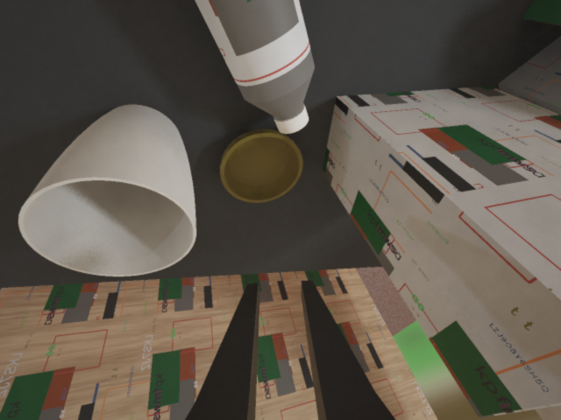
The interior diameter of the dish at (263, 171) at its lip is 8.5cm.
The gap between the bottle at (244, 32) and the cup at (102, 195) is 6.5cm.
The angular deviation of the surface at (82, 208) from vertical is 4 deg.
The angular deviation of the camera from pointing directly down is 47 deg.
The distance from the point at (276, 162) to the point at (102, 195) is 17.5cm.
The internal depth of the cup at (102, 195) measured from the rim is 11.6cm.
